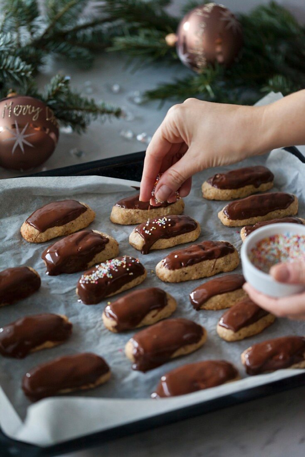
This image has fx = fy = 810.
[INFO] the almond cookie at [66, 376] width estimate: 2.7 cm
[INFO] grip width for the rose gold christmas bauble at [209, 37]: 7.4 cm
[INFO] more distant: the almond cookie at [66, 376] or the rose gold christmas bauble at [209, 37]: The rose gold christmas bauble
